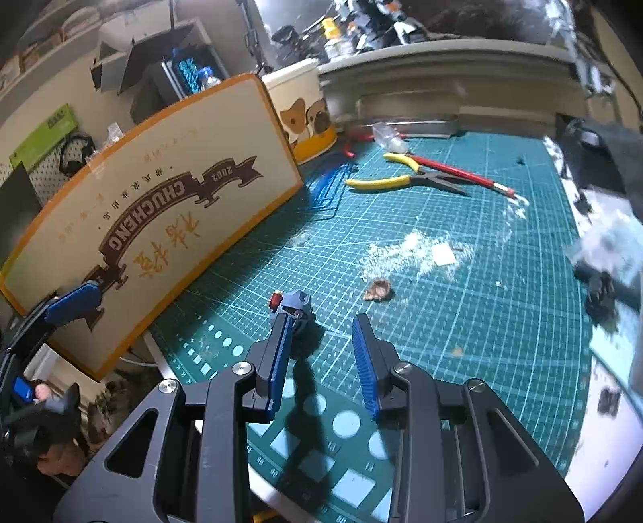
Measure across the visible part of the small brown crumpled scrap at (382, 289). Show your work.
Real size ≈ 1.6 cm
Edges: (365, 289), (392, 290)
Size in the image = sqrt((392 - 365)^2 + (290 - 289)^2) = 27 px
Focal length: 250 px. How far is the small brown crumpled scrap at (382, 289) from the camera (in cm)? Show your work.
Distance from the camera = focal length * real size / size in the image = 250 * 1.6 / 27 = 14.8 cm
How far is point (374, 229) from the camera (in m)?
0.190
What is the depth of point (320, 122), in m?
0.335
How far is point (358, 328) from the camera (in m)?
0.108
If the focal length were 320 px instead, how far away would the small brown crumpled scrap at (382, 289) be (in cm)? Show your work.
Distance from the camera = focal length * real size / size in the image = 320 * 1.6 / 27 = 19.0 cm
